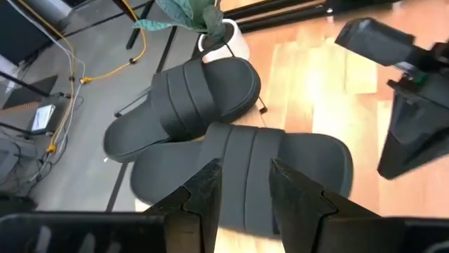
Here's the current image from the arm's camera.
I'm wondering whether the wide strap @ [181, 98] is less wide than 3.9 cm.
no

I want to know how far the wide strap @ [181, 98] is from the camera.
24.1 cm

